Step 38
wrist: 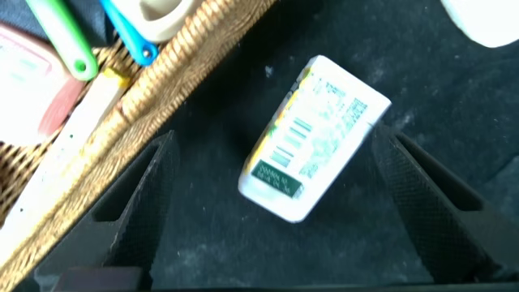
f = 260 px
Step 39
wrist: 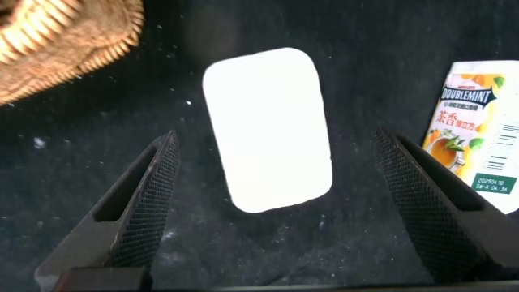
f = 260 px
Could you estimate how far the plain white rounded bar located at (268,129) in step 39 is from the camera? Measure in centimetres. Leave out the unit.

14.0

